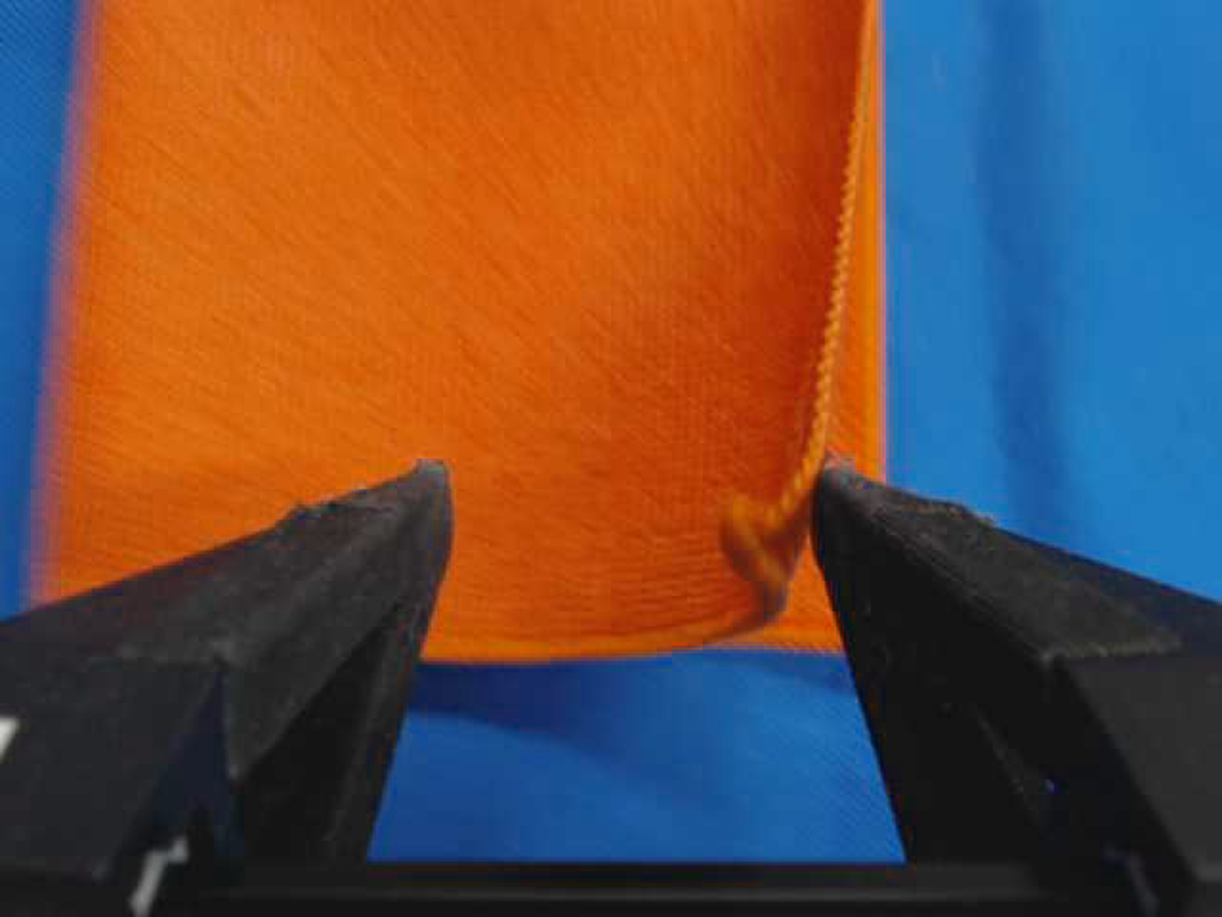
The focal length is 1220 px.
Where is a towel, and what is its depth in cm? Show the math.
Location: (476, 287)
Edges: (62, 331), (881, 331)
Size in pixels = 881 - 62 = 819 px
Real size: about 14.3 cm
Depth = focal length * real size / size in pixels = 1220 * 14.3 / 819 = 21.3 cm
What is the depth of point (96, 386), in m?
0.206
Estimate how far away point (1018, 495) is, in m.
0.214
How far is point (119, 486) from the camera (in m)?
0.202
